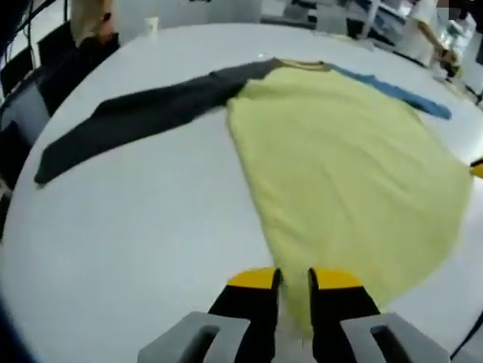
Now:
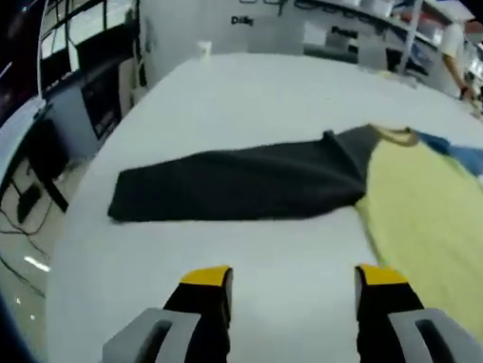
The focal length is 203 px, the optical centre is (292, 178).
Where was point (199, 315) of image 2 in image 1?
on the gripper
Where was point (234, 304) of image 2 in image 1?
hidden
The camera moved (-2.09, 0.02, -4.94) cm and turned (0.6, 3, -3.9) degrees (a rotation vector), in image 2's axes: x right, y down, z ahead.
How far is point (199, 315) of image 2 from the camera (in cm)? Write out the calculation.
Same point in image 1: it moves with the camera, so can't triangulate
Depth ≈ 5.8 cm
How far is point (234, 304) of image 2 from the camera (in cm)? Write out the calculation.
Same point in image 1: hidden, so can't triangulate
Depth ≈ 13.1 cm
